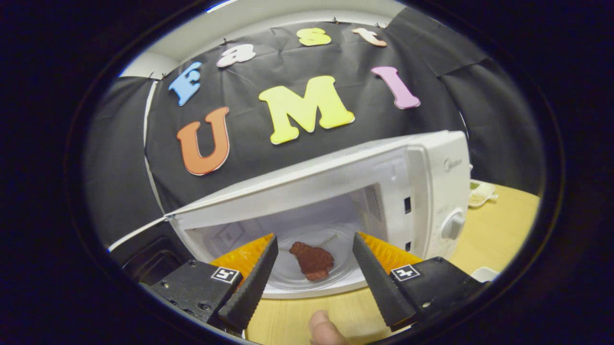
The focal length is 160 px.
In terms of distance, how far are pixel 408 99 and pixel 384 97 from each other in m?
0.140

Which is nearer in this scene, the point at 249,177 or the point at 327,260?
the point at 327,260

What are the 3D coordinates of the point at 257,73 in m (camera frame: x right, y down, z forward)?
(-0.248, -0.572, 0.559)

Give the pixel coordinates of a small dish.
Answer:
(479,194)

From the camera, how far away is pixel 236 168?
1.793ft

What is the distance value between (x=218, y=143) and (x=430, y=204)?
67.8 cm

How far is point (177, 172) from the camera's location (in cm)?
46.1

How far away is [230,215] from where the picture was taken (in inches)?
5.81

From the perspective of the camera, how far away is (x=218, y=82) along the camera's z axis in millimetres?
511

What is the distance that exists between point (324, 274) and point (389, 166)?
226 mm

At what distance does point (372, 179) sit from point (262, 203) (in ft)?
0.376

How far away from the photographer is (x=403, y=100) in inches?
21.57

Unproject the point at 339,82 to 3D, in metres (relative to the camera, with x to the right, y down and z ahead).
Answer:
(0.142, -0.486, 0.567)

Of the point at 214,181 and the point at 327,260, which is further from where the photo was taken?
the point at 214,181

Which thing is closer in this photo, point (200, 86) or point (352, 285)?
point (352, 285)

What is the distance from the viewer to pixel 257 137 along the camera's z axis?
1.862 ft

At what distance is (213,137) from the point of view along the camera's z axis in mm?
536

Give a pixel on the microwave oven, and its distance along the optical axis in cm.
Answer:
(436,182), 11.6 cm

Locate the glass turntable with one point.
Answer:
(336, 239)

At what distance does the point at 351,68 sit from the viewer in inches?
21.82
